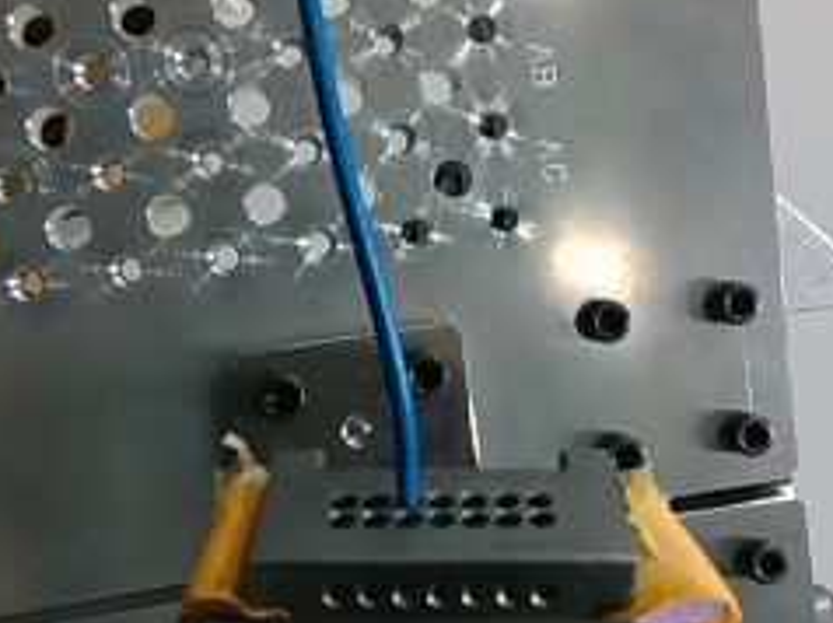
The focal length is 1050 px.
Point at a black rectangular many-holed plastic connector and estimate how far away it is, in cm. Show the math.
Position in the image: (516, 547)
Edges: (257, 535), (631, 535)
Apparent span = 631 - 257 = 374 px
True span: about 4.0 cm
Depth = focal length * true span / apparent span = 1050 * 4.0 / 374 = 11.2 cm
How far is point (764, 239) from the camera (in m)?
0.236
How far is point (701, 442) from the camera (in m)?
0.239
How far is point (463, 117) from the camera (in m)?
0.224
